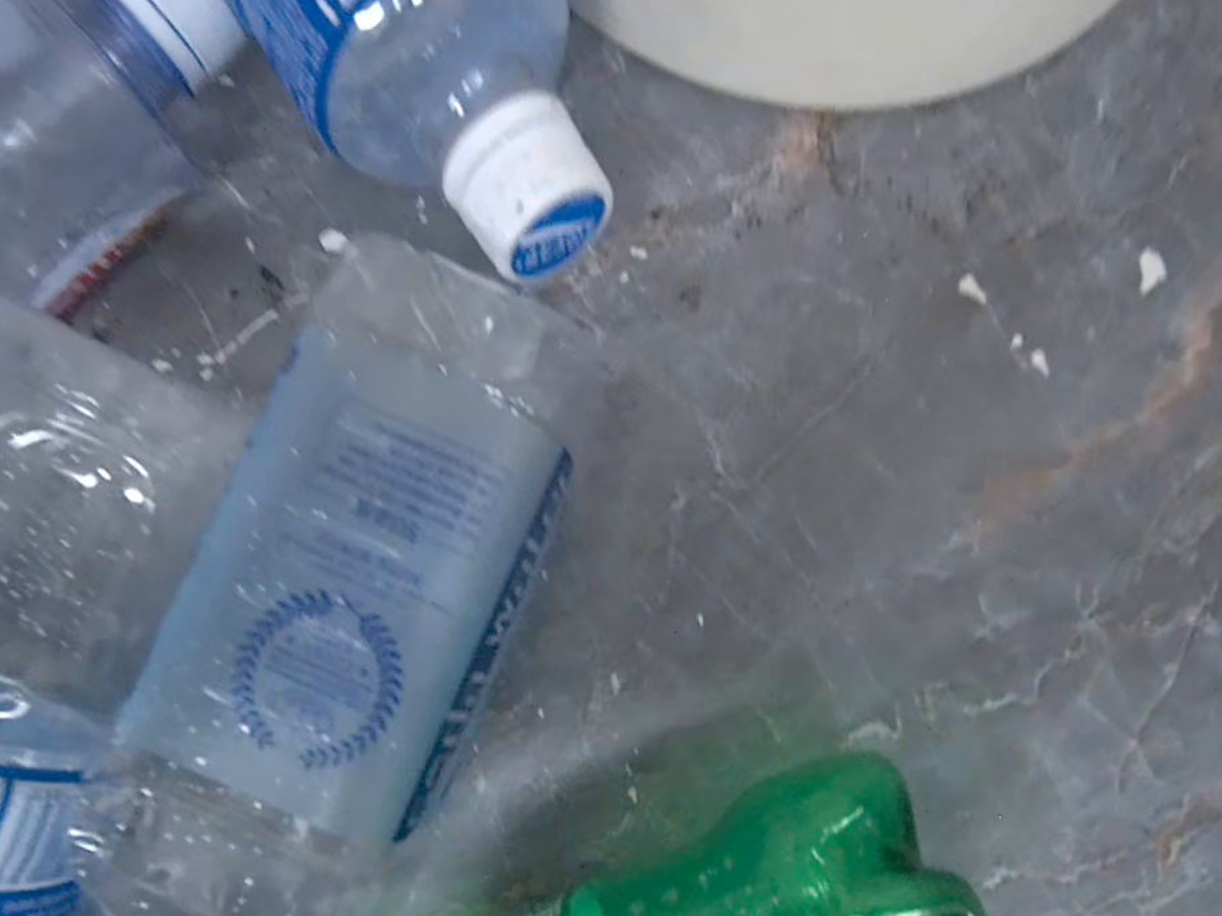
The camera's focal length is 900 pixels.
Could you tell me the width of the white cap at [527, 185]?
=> I'd put it at 3 centimetres.
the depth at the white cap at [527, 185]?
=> That's 18 centimetres.
